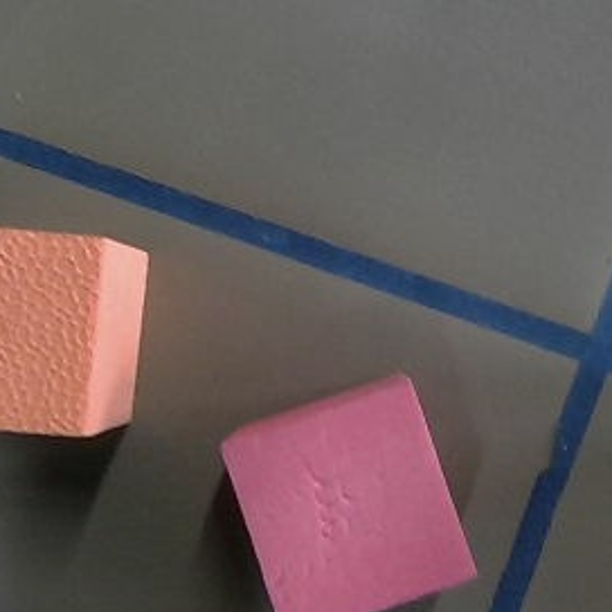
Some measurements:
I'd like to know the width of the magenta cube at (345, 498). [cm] 5.9
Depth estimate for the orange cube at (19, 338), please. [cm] 30.9
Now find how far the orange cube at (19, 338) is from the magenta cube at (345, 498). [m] 0.107
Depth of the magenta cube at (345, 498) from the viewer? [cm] 30.5
